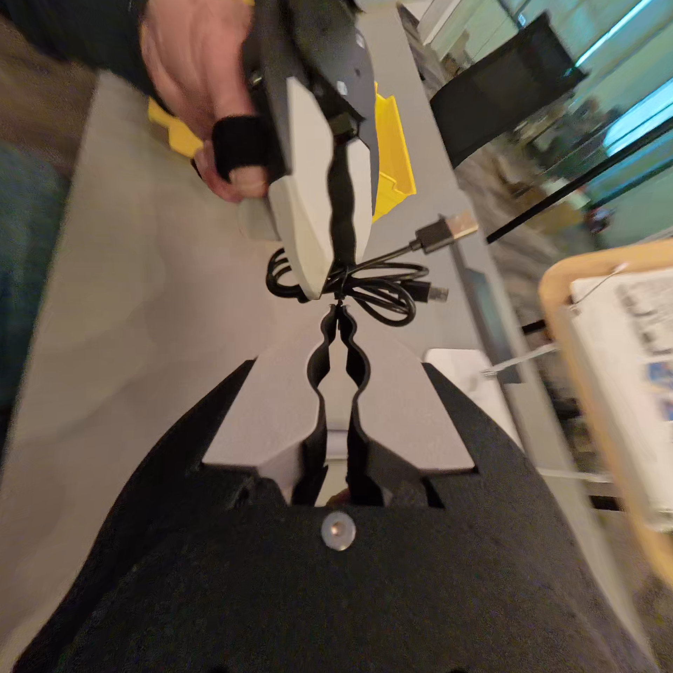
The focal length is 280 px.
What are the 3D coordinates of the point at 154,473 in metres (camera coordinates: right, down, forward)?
(-0.040, 0.030, 0.062)

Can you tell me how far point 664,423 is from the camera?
0.855ft

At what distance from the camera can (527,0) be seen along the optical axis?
3.820 meters

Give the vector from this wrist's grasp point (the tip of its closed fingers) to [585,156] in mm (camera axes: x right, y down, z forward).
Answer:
(3828, -2743, 4182)

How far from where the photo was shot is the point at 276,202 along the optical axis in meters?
0.128

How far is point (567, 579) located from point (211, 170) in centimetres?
21.4

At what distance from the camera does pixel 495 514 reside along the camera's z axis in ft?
0.183

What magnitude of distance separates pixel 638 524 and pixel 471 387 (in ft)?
0.732

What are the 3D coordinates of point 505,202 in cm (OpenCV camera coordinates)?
(200.9, -159.4, 334.8)

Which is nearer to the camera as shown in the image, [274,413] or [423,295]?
[274,413]

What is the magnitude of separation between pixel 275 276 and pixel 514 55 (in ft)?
4.892

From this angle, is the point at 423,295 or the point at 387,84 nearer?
the point at 423,295

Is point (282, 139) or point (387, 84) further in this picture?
point (387, 84)

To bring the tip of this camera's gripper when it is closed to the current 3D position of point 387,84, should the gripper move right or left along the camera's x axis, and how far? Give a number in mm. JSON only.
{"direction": "right", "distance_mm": 136}

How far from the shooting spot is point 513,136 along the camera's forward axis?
477.4cm

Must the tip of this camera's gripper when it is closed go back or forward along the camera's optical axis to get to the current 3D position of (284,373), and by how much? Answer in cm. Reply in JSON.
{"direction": "back", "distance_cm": 6.3}

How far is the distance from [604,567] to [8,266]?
2.813 feet

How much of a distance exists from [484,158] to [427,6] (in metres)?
2.275

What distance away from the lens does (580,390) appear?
11.57 inches

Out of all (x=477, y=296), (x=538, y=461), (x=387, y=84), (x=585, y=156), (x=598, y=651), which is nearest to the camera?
(x=598, y=651)

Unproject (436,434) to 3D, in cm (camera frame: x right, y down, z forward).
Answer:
(2.5, 2.5, 7.1)

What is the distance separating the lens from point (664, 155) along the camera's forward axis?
4323 millimetres

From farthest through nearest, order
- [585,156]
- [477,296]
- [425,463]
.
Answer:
1. [585,156]
2. [477,296]
3. [425,463]

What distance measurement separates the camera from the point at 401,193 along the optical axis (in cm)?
37.0

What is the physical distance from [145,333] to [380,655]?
26.0 cm

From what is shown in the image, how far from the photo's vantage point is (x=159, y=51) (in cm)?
14.9

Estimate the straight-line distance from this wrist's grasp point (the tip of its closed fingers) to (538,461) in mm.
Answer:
528
